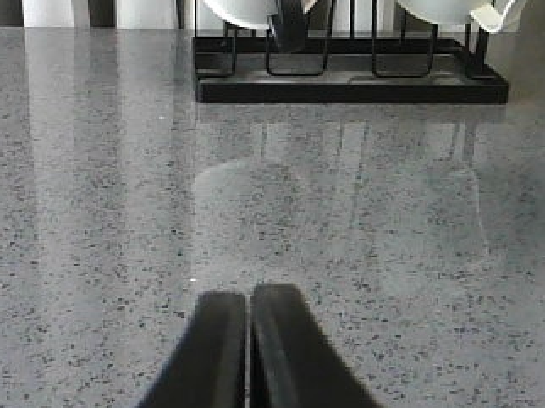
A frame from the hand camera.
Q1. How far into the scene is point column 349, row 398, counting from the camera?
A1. Depth: 8.5 cm.

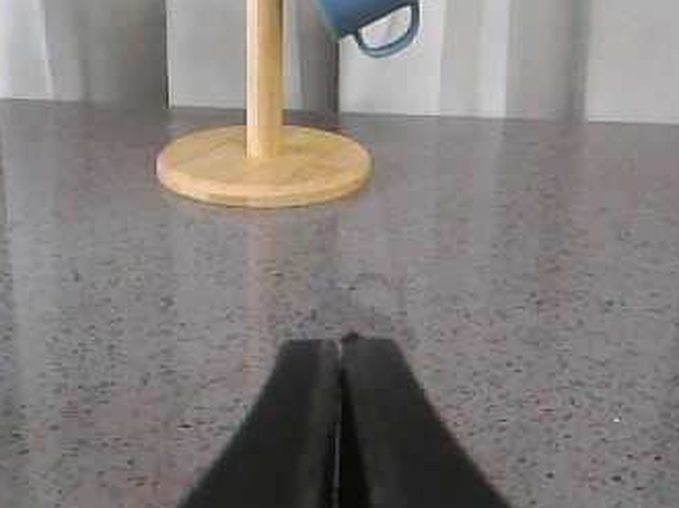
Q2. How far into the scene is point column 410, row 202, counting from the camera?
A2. Depth: 58.2 cm.

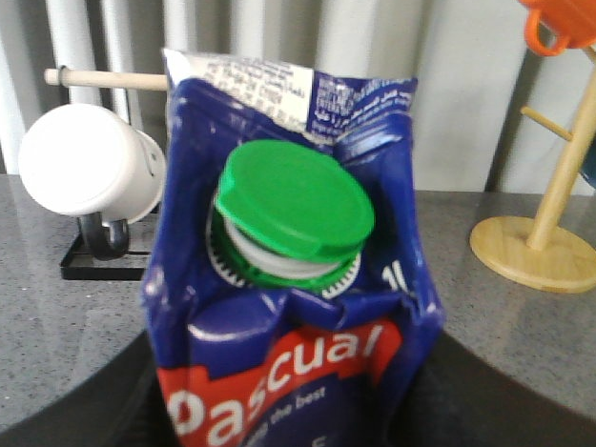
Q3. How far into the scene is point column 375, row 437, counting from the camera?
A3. Depth: 9.9 cm.

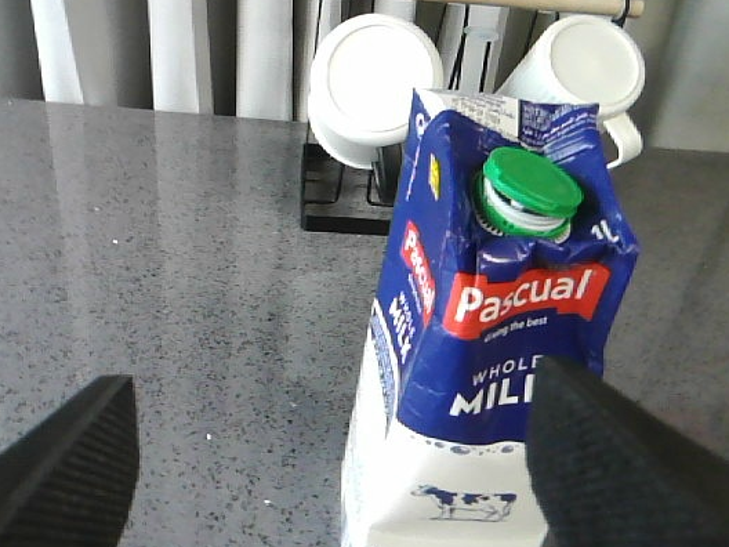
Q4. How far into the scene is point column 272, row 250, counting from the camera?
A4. Depth: 49.2 cm.

